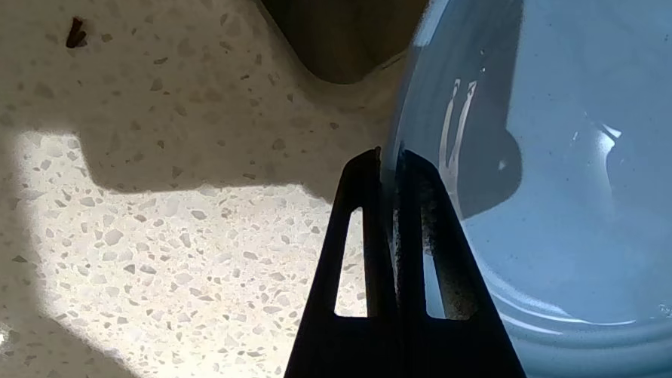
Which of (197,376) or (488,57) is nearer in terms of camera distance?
(488,57)

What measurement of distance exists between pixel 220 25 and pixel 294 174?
4.7 cm

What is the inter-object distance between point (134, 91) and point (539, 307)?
14.9cm

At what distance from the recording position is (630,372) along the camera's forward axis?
0.18 metres

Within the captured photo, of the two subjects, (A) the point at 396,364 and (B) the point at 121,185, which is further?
(B) the point at 121,185

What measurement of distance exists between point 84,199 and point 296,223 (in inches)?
2.47

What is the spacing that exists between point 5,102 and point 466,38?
11.9 centimetres

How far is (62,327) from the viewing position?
0.16 meters

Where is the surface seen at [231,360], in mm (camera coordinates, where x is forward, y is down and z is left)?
(180, 63, 38)

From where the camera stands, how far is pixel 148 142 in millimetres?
137

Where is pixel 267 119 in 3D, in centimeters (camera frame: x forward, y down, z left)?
(13.9, -2.0, 1.9)

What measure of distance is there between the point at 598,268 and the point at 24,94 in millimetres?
184

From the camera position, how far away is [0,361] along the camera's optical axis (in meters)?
0.17

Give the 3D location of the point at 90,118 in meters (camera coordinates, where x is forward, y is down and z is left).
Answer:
(0.131, -0.019, 0.066)

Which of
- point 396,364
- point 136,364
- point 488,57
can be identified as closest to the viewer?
point 396,364

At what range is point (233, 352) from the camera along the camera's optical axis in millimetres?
178

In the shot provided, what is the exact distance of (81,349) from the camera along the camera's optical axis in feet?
0.55

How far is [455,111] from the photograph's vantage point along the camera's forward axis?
5.26 inches

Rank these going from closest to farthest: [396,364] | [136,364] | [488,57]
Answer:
1. [396,364]
2. [488,57]
3. [136,364]

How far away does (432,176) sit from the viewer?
0.12 metres

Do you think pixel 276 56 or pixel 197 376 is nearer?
pixel 276 56

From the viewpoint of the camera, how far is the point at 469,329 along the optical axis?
0.266ft

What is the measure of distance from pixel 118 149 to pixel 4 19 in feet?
0.13
